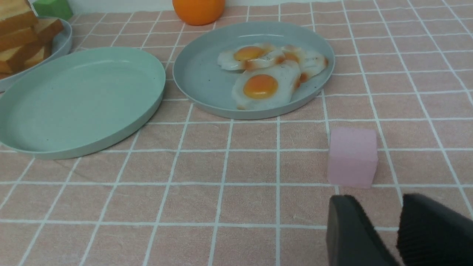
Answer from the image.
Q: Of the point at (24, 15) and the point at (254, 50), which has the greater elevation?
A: The point at (24, 15)
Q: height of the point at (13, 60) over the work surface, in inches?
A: 1.1 in
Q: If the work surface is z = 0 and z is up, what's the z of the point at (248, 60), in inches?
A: 0.7 in
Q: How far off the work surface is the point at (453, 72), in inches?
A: 0.0 in
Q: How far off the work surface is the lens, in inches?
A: 9.0 in
